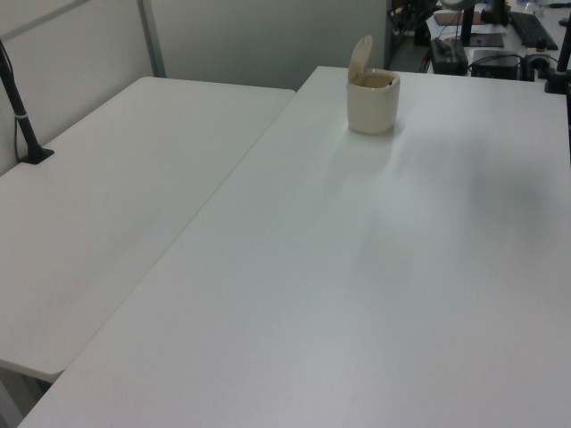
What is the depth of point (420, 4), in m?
1.206
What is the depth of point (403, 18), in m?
1.259
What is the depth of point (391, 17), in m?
1.246
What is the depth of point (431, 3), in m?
1.202
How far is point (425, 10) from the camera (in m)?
1.217
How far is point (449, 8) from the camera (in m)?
1.066
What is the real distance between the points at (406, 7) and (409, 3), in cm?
1.3
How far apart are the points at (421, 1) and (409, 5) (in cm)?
3.0
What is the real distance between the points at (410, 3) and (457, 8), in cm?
18.7
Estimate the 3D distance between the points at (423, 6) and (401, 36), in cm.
12.4
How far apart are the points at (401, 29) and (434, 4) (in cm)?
10.6
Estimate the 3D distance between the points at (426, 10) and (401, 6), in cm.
5.8
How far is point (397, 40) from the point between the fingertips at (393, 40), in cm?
1.0
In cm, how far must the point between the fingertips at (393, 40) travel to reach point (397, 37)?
2.5
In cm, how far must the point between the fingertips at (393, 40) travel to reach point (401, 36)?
2.6
